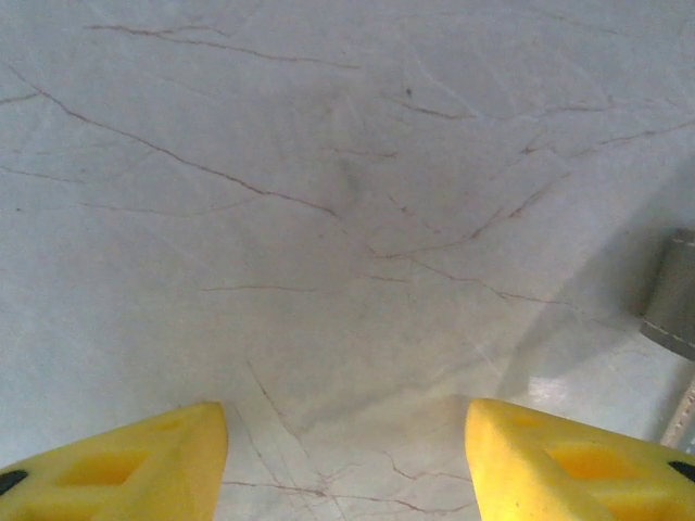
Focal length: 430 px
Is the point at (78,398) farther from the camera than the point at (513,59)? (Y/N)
Y
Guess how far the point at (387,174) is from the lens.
0.082 metres
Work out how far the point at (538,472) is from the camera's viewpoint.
0.062 metres
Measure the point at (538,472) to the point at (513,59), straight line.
0.069 metres
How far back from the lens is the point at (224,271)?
0.087 metres
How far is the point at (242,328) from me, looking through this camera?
0.091 metres
